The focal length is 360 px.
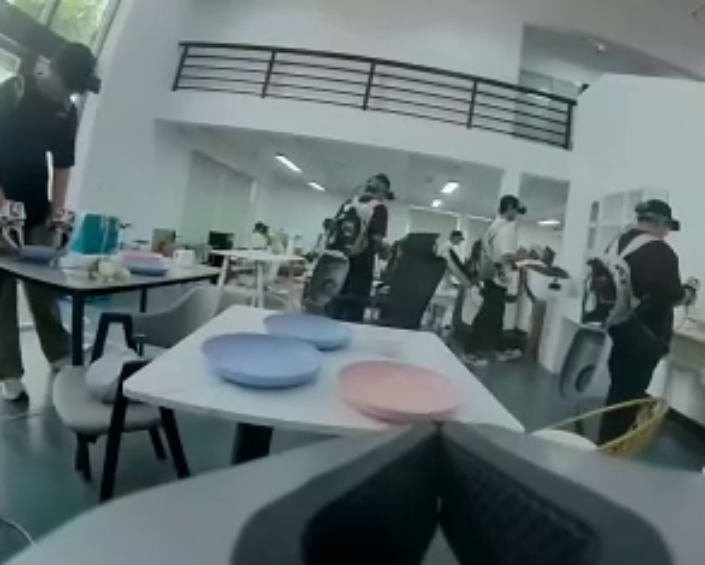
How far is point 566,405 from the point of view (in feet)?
8.14

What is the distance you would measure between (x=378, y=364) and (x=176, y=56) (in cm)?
624.4

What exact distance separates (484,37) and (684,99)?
10.771ft

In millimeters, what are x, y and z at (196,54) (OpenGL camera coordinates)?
(-2595, 3482, -5006)

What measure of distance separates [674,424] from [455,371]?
8.737 ft

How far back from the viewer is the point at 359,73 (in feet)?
15.37

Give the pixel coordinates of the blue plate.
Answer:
[265,359]

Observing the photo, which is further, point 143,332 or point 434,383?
point 143,332

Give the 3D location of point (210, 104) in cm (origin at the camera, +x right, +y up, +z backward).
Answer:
(-216.4, 254.3, -493.6)

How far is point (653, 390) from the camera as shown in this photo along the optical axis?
2.28m

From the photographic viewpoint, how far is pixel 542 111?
14.575ft

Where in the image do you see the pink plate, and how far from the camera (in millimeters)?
(395, 390), 722 millimeters

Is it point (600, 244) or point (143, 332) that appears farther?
point (600, 244)

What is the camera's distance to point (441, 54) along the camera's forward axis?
4514 millimetres

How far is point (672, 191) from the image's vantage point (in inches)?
87.54

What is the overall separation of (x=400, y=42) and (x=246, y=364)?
5357 mm

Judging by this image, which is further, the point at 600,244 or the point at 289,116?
the point at 289,116

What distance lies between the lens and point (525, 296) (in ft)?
13.01

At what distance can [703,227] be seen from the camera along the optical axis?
6.167 ft
